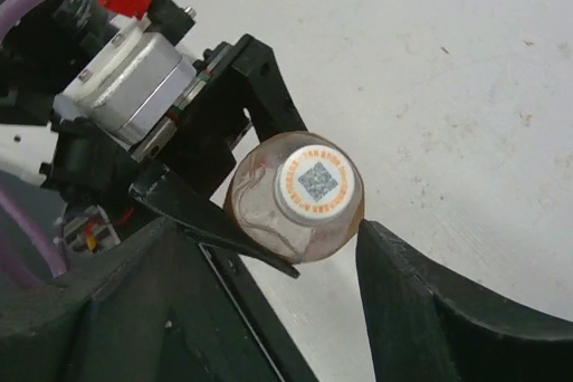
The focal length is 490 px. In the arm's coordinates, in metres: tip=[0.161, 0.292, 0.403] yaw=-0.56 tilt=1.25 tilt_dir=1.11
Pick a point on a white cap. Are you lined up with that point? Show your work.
White cap: at (315, 187)
Where the gripper would land, going straight down: (377, 315)
Gap right in the image ≈ 0.010 m, ignoring height (the point only appears left of the landing spot because of the viewpoint)
Gap up in the image ≈ 0.022 m
Image right, in the arm's axes = (cos(yaw), sin(yaw)) = (cos(-0.56), sin(-0.56)) = (0.847, -0.531)
Image up, in the arm's axes = (-sin(yaw), cos(yaw)) = (0.531, 0.847)
Move = gap right * image right + gap up * image up = 0.010 * (0.847, -0.531) + 0.022 * (0.531, 0.847) = (0.020, 0.013) m
Goal = tip + move = (0.161, 0.292) + (0.020, 0.013) = (0.181, 0.305) m
Length of the move = sqrt(0.020^2 + 0.013^2) = 0.024 m
Lined up (within 0.02 m)? 0.024 >= 0.02, so no
